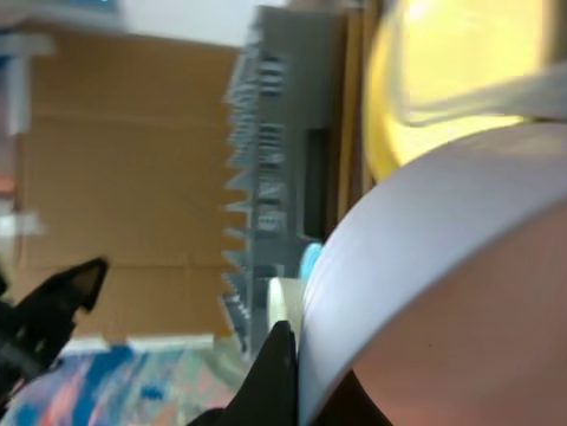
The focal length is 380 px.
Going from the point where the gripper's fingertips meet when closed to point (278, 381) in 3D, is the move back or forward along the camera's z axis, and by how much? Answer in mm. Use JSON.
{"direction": "back", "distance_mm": 28}

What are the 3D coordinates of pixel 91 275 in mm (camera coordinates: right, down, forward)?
(-236, 76, 475)

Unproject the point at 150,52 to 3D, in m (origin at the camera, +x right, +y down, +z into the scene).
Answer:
(-0.339, -0.409, 0.982)

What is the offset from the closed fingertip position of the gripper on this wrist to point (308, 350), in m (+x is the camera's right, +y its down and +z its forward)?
(0.003, -0.007, -0.018)

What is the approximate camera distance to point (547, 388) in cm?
12.2

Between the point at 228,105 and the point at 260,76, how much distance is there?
0.567 metres

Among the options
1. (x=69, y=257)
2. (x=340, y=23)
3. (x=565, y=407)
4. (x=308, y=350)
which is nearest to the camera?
(x=308, y=350)

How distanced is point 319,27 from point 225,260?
0.713 meters

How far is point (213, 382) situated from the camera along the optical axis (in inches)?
42.39

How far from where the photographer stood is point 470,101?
0.777 feet

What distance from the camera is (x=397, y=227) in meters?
0.074

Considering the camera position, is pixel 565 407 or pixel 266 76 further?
pixel 266 76

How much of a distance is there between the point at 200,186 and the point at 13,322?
694 millimetres

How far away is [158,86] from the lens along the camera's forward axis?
0.995m

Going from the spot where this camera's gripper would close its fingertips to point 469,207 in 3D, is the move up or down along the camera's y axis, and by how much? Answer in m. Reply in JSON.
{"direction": "up", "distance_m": 0.035}

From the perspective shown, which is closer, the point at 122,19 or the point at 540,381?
the point at 540,381

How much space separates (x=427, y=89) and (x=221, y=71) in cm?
84.8

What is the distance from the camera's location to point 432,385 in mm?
123

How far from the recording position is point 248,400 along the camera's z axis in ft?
0.201

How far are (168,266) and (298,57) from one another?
0.717 metres

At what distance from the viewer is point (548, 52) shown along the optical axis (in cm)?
17.1

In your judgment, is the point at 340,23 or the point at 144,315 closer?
the point at 340,23

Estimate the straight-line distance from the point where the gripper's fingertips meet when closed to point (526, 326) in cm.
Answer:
8.1

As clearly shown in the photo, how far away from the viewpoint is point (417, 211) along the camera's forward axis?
74mm

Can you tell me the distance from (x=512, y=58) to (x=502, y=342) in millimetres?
159

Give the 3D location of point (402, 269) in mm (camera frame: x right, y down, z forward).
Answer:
(20, 10, 65)

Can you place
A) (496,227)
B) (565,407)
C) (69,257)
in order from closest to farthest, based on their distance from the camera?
(496,227)
(565,407)
(69,257)
